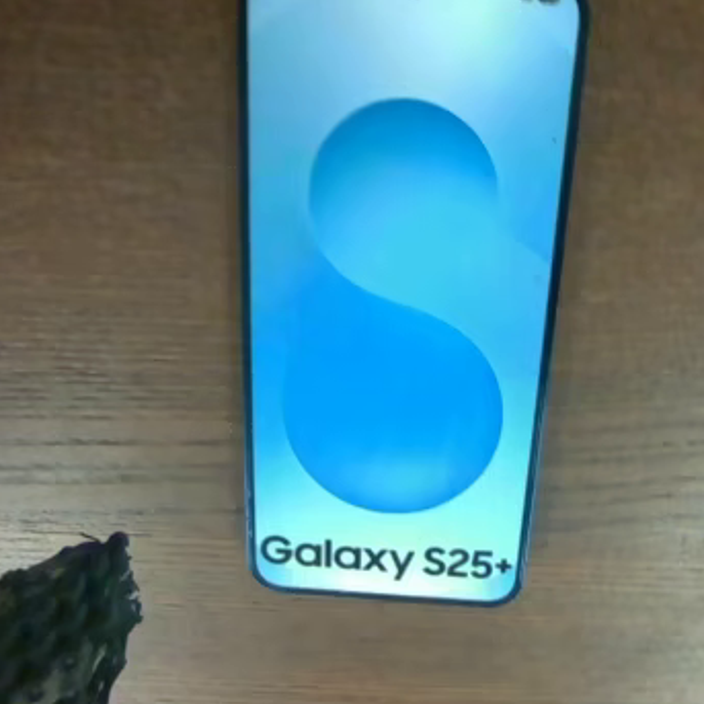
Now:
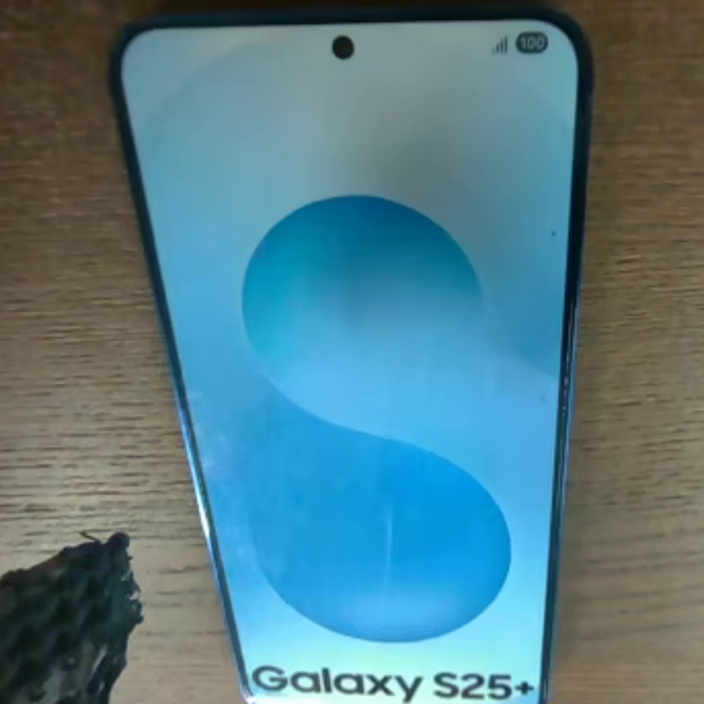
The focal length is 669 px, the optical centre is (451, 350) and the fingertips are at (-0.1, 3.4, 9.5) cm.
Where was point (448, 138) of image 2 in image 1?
[482, 61]
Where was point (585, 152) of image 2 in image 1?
[582, 79]
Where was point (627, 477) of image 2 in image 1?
[599, 371]
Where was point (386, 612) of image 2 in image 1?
[389, 482]
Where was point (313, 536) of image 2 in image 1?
[339, 399]
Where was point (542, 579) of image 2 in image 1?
[526, 453]
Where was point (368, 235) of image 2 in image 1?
[414, 133]
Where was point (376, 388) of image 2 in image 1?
[407, 263]
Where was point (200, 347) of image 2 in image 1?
[268, 220]
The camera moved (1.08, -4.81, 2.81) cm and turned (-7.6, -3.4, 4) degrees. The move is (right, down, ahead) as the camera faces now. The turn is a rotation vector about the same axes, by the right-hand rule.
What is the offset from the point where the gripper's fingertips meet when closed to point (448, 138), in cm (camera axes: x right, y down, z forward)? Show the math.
In image 1: (482, 61)
Lens distortion: small
With the camera's turn undone = (482, 61) rotated by (7.6, 3.4, -4) degrees = (501, -56)
Shift in y = -56 - 138 = -194 px
Pixels from centre = -56 - 350 = -406 px
Depth = (focal length * move down - pixels from centre * move ahead) / shift = (669 * (-4.81) - (-406) * 2.81) / (-194) = (-3217.89 - (-1140.86)) / (-194) = -2077.03 / (-194) = 10.7 cm
Right of the camera = (x - centre x) * depth / focal length = (448 - 451) * 10.7 / 669 = 0.0 cm
Down from the camera = (y - centre y) * depth / focal length = (138 - 350) * 10.7 / 669 = -3.4 cm
From the fingertips = (right, down, depth) - fingertips = (0.0, -3.4, 10.7) - (-0.1, 3.4, 9.5) = (0.1, -6.8, 1.2) cm
Between the fingers? no
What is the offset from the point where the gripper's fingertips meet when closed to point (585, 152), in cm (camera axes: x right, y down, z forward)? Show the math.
In image 1: (582, 79)
Lens distortion: small
With the camera's turn undone = (582, 79) rotated by (7.6, 3.4, -4) degrees = (610, -46)
Shift in y = -46 - 152 = -198 px
Pixels from centre = -46 - 350 = -396 px
Depth = (focal length * move down - pixels from centre * move ahead) / shift = (669 * (-4.81) - (-396) * 2.81) / (-198) = (-3217.89 - (-1112.76)) / (-198) = -2105.13 / (-198) = 10.6 cm
Right of the camera = (x - centre x) * depth / focal length = (585 - 451) * 10.6 / 669 = 2.1 cm
Down from the camera = (y - centre y) * depth / focal length = (152 - 350) * 10.6 / 669 = -3.1 cm
From the fingertips = (right, down, depth) - fingertips = (2.1, -3.1, 10.6) - (-0.1, 3.4, 9.5) = (2.2, -6.5, 1.1) cm
Between the fingers? no
